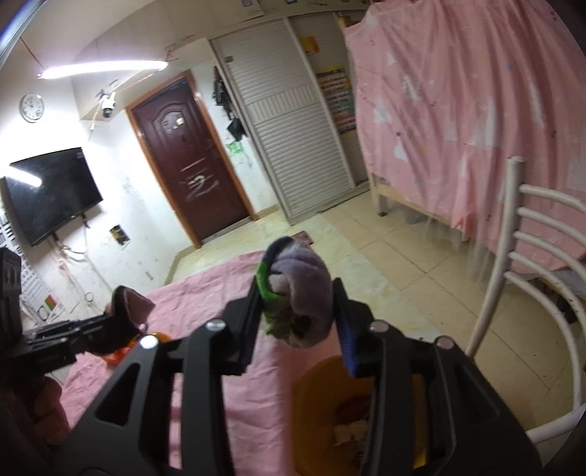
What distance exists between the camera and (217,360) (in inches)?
2.56

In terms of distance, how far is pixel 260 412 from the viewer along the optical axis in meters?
0.16

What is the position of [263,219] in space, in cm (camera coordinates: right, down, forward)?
(-40.1, -13.5, 266.8)

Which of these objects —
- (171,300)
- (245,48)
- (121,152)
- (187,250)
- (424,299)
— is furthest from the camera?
(187,250)

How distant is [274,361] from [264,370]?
0.58 inches

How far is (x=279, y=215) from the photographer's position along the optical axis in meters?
2.58

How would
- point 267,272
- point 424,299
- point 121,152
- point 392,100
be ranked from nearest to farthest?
1. point 267,272
2. point 424,299
3. point 392,100
4. point 121,152

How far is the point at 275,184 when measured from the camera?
2.04 metres

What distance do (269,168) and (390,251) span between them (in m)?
1.25

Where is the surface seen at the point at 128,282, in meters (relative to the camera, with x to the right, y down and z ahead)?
(-1.422, 0.436, 1.472)

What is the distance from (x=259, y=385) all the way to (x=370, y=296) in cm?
107.7

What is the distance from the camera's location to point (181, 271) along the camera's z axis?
2335 mm

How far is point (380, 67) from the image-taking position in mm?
1032

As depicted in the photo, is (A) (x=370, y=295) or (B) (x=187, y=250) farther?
(B) (x=187, y=250)

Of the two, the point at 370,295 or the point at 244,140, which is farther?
the point at 244,140

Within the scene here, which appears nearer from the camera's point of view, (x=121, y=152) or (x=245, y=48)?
(x=245, y=48)

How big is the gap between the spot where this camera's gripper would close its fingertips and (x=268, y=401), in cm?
13.6

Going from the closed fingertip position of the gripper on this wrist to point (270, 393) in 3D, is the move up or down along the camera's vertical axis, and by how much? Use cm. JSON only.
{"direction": "down", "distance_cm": 12.2}

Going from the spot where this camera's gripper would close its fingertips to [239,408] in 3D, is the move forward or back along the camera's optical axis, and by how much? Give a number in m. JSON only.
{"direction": "forward", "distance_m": 0.035}

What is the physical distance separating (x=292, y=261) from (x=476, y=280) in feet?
3.96

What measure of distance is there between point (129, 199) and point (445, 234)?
111.98 inches

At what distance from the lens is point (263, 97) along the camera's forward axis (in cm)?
171.8

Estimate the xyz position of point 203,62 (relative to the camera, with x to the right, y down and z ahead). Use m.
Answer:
(-1.056, -1.905, 1.859)

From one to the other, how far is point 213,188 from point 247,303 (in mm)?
2723

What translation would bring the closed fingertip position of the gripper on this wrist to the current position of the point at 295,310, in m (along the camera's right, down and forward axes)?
(-0.002, -0.001, -0.034)

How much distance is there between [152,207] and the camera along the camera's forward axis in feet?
7.73

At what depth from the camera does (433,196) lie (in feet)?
3.52
